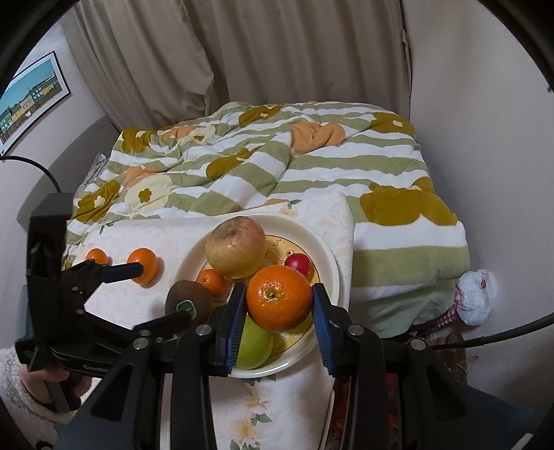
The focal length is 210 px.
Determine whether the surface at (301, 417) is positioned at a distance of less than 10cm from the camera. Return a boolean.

False

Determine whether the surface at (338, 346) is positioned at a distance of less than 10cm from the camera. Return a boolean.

True

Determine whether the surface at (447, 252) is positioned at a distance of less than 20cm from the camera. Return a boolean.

False

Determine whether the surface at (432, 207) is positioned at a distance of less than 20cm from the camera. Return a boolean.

False

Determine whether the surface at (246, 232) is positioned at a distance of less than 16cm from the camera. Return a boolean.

False

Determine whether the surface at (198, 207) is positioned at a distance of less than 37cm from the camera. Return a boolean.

False

